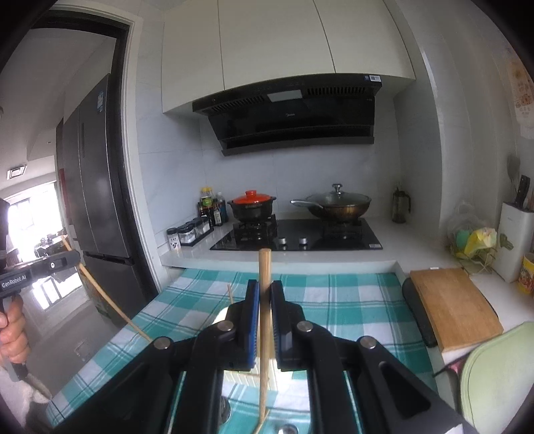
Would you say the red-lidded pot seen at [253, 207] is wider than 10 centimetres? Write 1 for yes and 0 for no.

1

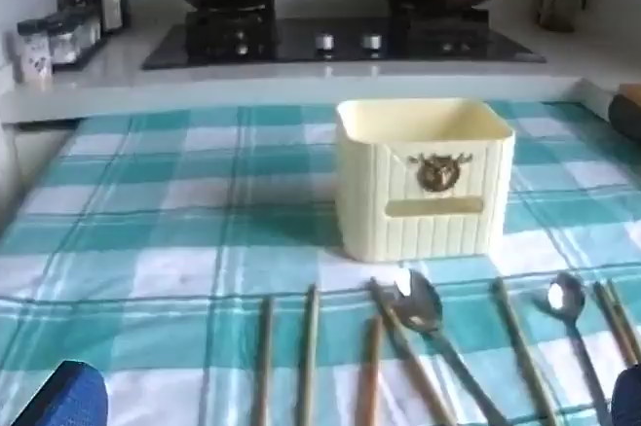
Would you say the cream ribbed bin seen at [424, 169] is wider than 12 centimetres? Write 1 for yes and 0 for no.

1

